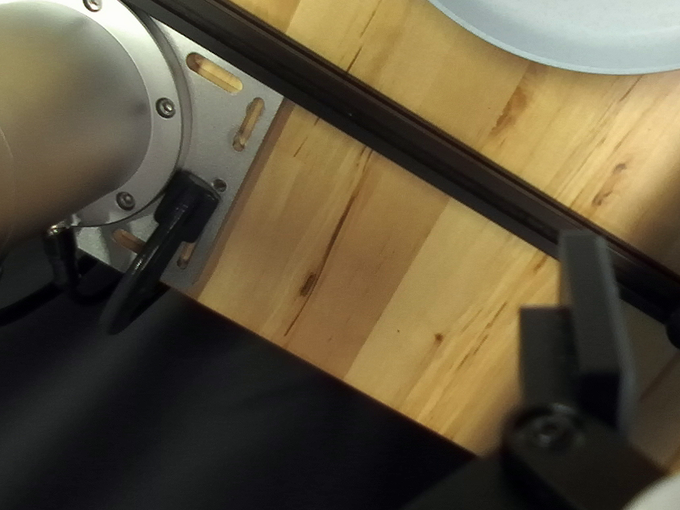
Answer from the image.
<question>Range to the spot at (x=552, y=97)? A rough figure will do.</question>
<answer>Looks like 39 cm.</answer>
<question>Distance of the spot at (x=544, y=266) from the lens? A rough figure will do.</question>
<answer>I'd say 42 cm.</answer>
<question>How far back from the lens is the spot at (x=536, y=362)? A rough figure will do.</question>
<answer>Around 12 cm.</answer>
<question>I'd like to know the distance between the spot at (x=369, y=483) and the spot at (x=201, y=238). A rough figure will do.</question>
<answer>Close to 16 cm.</answer>
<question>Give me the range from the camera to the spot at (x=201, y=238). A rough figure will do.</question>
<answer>The spot at (x=201, y=238) sits about 46 cm away.</answer>
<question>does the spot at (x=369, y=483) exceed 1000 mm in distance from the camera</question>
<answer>No.</answer>
